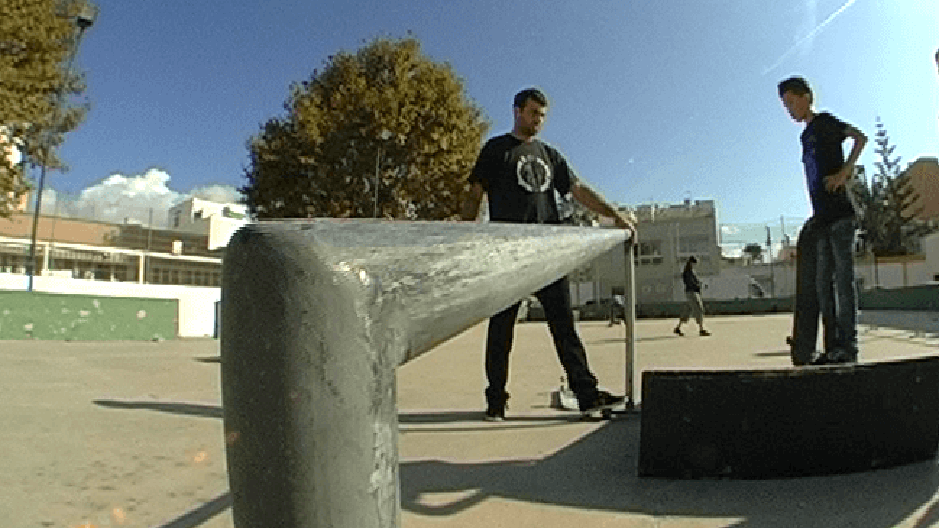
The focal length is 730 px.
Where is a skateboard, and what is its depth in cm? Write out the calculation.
Location: (805, 300)
Edge pixels: (803, 365), (808, 222)
Size in the image = √((808 - 803)² + (365 - 222)²) = 143 px
Actual size ≈ 76.5 cm
Depth = focal length × actual size / size in the image = 730 × 76.5 / 143 = 390.5 cm
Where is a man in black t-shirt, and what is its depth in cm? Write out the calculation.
Location: (534, 201)
Edge pixels: (520, 91), (583, 415)
Size in the image = √((583 - 520)² + (415 - 91)²) = 330 px
Actual size ≈ 161.8 cm
Depth = focal length × actual size / size in the image = 730 × 161.8 / 330 = 357.9 cm
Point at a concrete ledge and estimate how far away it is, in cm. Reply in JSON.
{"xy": [792, 418], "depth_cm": 392.1}
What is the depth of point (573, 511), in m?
3.767
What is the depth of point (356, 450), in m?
2.591
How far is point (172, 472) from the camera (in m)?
3.371
